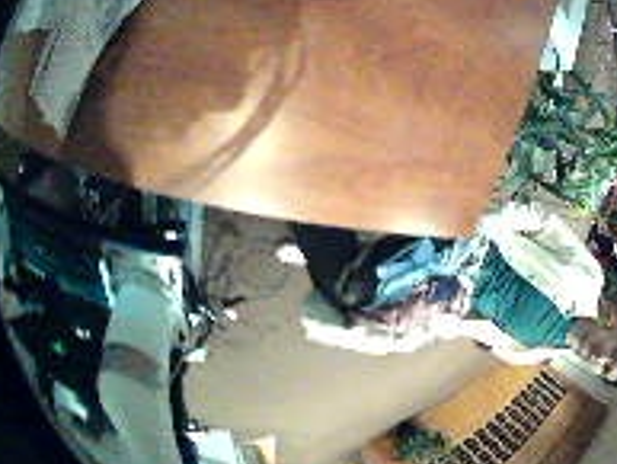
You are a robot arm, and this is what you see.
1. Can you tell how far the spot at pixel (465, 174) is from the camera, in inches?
12.3 in
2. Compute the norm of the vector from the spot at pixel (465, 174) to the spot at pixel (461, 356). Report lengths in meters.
3.445 m
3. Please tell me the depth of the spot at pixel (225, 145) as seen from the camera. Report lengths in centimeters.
24.0 cm
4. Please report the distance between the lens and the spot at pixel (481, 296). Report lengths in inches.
26.3 in
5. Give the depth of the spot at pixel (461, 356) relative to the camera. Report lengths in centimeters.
268.8 cm
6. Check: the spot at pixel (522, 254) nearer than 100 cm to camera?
yes
